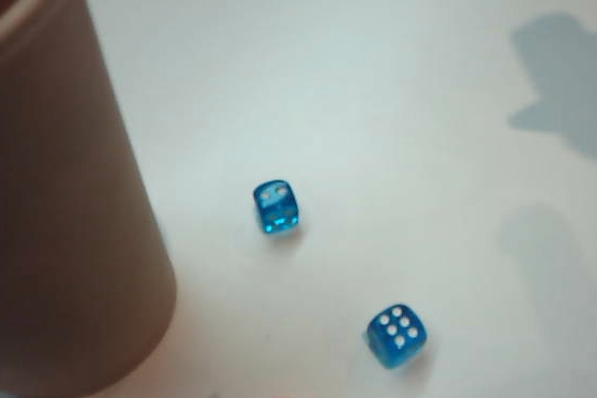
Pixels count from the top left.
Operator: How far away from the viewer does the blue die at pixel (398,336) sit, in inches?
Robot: approximately 4.7 in
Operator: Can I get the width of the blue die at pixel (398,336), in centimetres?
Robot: approximately 1.4 cm
